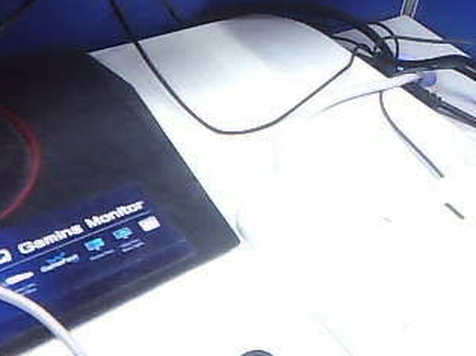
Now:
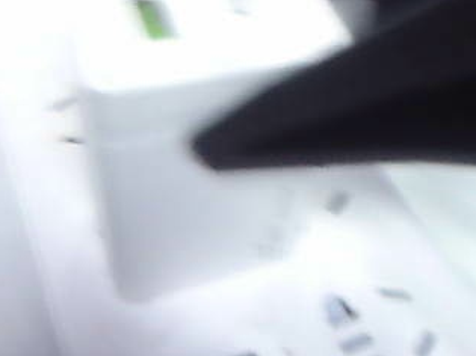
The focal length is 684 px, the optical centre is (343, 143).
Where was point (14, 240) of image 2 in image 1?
[274, 345]
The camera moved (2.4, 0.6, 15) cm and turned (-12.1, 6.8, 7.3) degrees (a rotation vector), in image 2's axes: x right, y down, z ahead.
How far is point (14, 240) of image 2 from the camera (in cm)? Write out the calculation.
In image 1: (274, 345)
Lens distortion: small
Without the rotation = (274, 345) rotated by (12.1, -6.8, -7.3) degrees = (212, 209)
Shift in x = 212 - 14 = 198 px
Pixels from centre = 212 - 343 = -131 px
Depth = (focal length * move right - pixels from centre * move ahead) / shift = (684 * 2.4 - (-131) * 15) / 198 = (1641.6 - (-1965)) / 198 = 3606.6 / 198 = 18.2 cm
